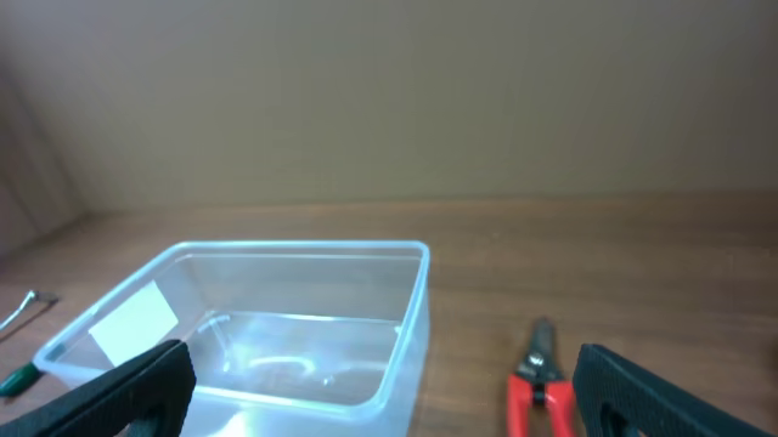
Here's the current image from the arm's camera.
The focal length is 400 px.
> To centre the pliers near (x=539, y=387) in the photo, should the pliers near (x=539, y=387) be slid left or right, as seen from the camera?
Left
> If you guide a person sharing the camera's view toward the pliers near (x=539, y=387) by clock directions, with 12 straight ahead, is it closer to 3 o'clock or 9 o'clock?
3 o'clock
